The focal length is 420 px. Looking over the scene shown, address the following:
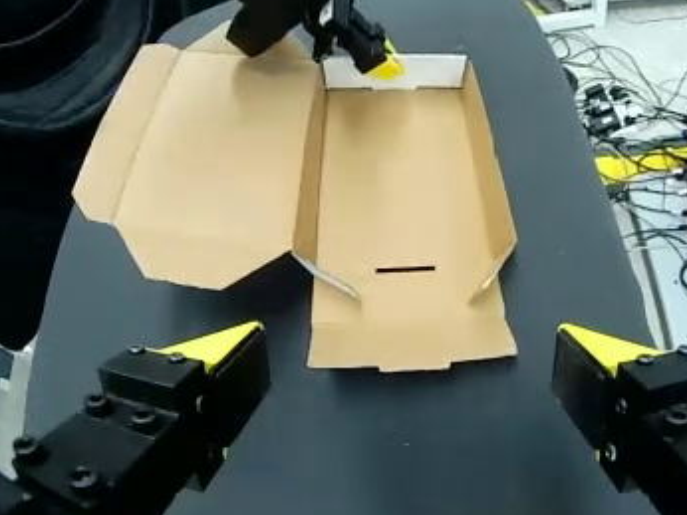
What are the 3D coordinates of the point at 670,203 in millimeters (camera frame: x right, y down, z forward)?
(841, -105, 844)

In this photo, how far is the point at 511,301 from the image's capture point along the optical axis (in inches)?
11.24

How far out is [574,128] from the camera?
0.323 m

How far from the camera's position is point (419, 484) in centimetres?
25.5

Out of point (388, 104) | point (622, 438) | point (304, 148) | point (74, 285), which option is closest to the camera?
point (622, 438)

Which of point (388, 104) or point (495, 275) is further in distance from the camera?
point (388, 104)

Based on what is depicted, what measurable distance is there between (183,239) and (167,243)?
0.042ft

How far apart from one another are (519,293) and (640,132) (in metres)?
1.168

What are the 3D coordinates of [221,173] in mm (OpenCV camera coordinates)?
(-96, -61, 311)

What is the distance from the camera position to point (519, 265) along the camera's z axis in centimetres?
29.4

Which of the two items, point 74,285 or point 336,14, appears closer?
point 336,14

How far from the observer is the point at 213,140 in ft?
1.051

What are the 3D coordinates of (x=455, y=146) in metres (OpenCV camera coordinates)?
(0.100, -0.099, 0.357)

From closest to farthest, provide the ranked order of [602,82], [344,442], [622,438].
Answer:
[622,438], [344,442], [602,82]

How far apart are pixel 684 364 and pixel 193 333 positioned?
37.7cm

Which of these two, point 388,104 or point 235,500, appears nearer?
point 235,500

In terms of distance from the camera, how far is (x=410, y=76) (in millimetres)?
379

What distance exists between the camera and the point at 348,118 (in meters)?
0.385

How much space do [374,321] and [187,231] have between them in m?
0.149

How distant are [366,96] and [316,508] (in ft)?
1.208

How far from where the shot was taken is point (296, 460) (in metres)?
0.292

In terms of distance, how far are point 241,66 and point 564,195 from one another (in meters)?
0.304

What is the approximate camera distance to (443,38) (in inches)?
17.06
